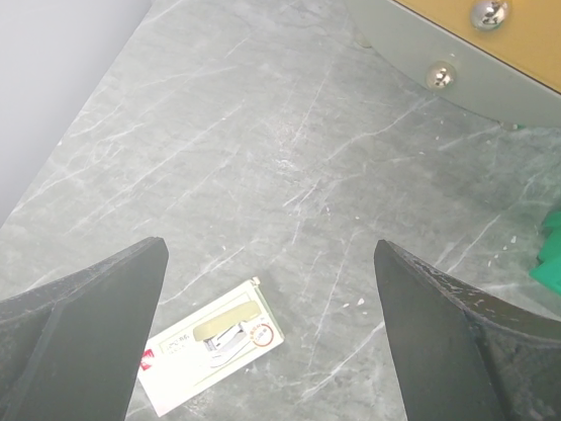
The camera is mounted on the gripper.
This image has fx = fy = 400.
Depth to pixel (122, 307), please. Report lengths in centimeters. 12.0 centimeters
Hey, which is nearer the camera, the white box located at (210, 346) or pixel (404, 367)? pixel (404, 367)
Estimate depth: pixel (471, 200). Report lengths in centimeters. 34.8 centimeters
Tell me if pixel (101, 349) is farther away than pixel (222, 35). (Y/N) N
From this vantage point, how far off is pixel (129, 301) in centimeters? 12.5 centimeters
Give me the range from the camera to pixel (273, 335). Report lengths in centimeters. 30.4 centimeters
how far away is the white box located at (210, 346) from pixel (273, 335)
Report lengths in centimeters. 4.8 centimeters
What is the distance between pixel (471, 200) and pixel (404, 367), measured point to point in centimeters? 26.8 centimeters
